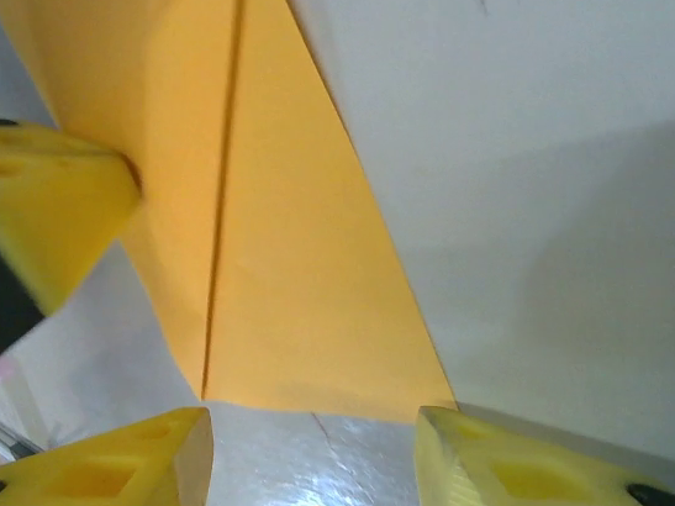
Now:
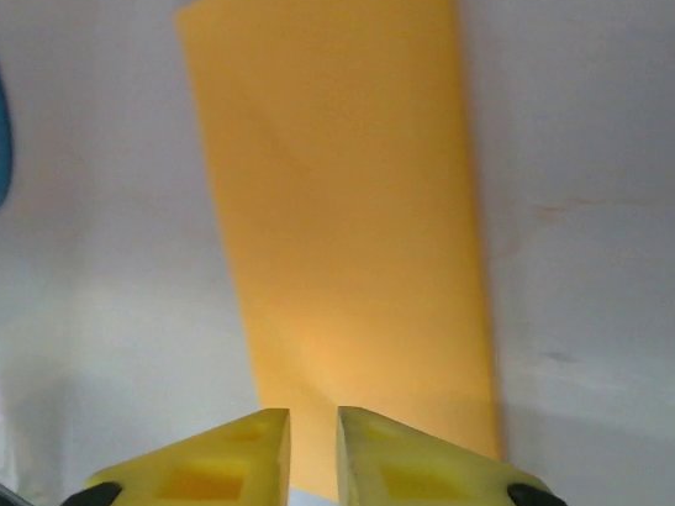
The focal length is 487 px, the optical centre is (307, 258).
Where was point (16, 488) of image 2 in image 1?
[28, 435]
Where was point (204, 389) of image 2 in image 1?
hidden
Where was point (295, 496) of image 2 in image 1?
[144, 345]
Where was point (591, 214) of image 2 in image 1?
out of view
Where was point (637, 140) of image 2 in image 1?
out of view
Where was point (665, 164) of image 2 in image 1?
out of view
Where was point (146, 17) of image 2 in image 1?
out of view
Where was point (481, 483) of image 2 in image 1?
on the gripper
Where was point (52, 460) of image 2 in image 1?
[28, 394]
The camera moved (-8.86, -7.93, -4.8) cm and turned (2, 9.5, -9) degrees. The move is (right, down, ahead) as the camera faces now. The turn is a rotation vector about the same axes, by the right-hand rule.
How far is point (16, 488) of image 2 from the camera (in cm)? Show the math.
In image 1: (28, 435)
Lens distortion: small
Without the rotation = (28, 435) rotated by (-2, -9.5, 9) degrees = (-127, 419)
Disparity in x = -127 − 16 = -143 px
Pixels from centre = -127 − 307 = -434 px
Depth = (focal length × move right − pixels from centre × move ahead) ÷ disparity = (487 × (-8.86) − (-434) × (-4.8)) ÷ (-143) = (-4314.82 − 2083.2) ÷ (-143) = -6398.02 ÷ (-143) = 44.7 cm
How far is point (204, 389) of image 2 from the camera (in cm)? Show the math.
In image 1: hidden, so can't triangulate
Estimated depth ≈ 22.7 cm
